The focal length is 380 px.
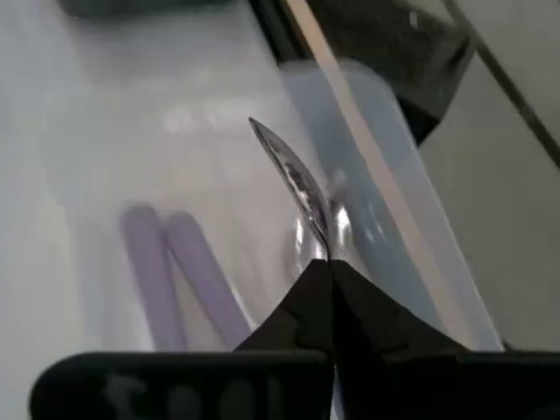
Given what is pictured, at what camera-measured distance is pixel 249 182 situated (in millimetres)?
236

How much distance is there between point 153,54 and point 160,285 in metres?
0.164

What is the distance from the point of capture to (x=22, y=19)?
263mm

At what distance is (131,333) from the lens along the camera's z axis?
0.629ft

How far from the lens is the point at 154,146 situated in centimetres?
23.7

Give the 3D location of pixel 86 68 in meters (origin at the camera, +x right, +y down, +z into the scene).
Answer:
(-0.127, -0.094, 0.254)

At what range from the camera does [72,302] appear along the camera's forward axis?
0.636 ft

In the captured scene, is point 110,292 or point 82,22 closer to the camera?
point 110,292

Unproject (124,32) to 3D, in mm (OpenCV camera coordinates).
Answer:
(-110, -126, 272)

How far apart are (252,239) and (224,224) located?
1.9 centimetres

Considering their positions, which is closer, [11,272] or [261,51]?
[11,272]

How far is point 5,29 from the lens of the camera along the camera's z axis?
0.257 meters

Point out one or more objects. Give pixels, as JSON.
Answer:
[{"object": "shiny silver spoon", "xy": [300, 191]}]

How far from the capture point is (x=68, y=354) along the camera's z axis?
18.4cm

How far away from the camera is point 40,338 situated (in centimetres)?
18.5

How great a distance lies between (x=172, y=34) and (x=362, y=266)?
212 mm

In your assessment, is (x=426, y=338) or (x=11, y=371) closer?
(x=426, y=338)

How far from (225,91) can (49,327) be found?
17.5cm
